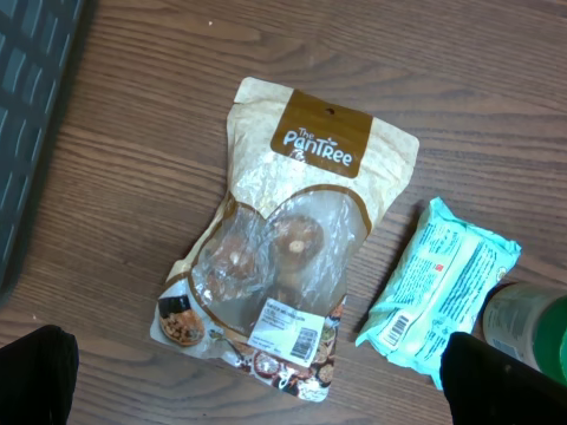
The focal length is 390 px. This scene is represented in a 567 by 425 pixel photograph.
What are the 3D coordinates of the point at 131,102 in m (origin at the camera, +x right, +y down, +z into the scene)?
(-0.128, -0.093, 0.314)

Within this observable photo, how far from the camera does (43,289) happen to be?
0.991ft

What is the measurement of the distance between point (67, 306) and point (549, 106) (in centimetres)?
43.4

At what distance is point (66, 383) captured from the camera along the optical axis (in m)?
0.092

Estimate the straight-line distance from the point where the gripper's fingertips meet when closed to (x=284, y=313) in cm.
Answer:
18.8

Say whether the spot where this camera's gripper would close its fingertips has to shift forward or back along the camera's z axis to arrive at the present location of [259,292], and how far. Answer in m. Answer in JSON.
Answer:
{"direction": "forward", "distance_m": 0.187}

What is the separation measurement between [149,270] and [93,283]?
0.047 meters

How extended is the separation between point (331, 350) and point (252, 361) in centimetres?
6.0

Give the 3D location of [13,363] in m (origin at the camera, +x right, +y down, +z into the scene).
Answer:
(-0.053, 0.030, 0.071)

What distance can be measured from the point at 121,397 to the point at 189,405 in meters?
0.056

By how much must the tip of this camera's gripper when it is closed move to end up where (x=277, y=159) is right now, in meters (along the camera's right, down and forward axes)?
(0.003, -0.073, 0.192)

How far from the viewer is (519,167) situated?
13.01 inches

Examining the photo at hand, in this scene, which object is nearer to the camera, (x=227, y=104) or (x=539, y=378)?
(x=539, y=378)

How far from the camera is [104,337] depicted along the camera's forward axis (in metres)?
0.303

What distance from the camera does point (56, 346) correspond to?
0.088m

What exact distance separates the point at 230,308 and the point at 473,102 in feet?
0.856

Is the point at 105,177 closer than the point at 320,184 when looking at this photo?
No

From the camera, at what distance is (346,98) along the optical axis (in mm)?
325

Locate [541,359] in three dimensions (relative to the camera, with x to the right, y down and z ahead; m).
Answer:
(0.161, 0.092, 0.249)

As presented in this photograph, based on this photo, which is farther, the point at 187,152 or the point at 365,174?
the point at 187,152

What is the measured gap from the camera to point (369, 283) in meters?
0.318

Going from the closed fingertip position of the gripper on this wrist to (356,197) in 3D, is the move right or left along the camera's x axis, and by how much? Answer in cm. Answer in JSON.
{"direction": "right", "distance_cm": 6.1}

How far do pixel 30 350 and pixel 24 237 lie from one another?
10.38 inches

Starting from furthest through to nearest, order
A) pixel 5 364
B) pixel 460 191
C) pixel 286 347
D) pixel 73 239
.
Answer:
1. pixel 460 191
2. pixel 73 239
3. pixel 286 347
4. pixel 5 364

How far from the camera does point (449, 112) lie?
1.082 ft

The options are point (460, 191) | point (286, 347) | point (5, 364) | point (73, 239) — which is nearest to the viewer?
point (5, 364)

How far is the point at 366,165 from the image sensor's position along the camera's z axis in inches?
11.63
